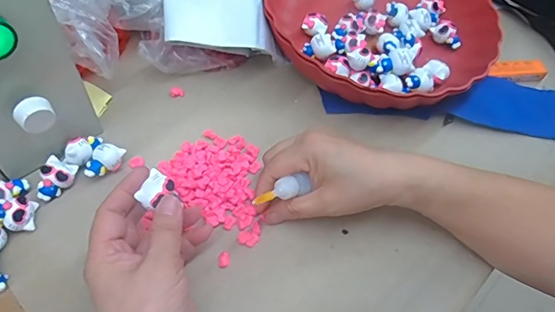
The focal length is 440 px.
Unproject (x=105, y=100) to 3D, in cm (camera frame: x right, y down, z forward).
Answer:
(-16.7, -5.4, 42.7)

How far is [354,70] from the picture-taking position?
0.43 metres

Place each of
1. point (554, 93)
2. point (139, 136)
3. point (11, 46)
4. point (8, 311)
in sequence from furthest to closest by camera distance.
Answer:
point (554, 93)
point (139, 136)
point (8, 311)
point (11, 46)

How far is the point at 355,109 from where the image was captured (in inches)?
17.05

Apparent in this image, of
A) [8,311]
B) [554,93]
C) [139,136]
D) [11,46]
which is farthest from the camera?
[554,93]

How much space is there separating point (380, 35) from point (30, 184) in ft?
1.19

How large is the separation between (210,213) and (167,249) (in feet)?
0.31

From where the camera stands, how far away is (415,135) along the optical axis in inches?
17.21

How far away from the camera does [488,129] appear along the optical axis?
437 mm

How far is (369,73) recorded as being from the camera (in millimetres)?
427

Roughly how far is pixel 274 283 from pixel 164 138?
17.2 centimetres

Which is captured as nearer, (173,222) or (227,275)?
(173,222)

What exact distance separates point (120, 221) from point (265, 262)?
11.5 centimetres

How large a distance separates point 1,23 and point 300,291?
26.8cm

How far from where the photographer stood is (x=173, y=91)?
431 mm

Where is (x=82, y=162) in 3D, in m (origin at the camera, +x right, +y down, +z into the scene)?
(-0.165, 0.005, 0.371)

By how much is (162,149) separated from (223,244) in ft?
0.37

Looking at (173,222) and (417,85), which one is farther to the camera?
(417,85)

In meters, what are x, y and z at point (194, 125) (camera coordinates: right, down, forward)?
(-0.080, -0.029, 0.419)

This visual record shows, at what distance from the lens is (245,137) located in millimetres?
416

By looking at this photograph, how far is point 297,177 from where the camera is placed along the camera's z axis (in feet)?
1.12

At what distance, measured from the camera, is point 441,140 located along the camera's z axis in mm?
437

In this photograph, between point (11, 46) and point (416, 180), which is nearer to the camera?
point (11, 46)
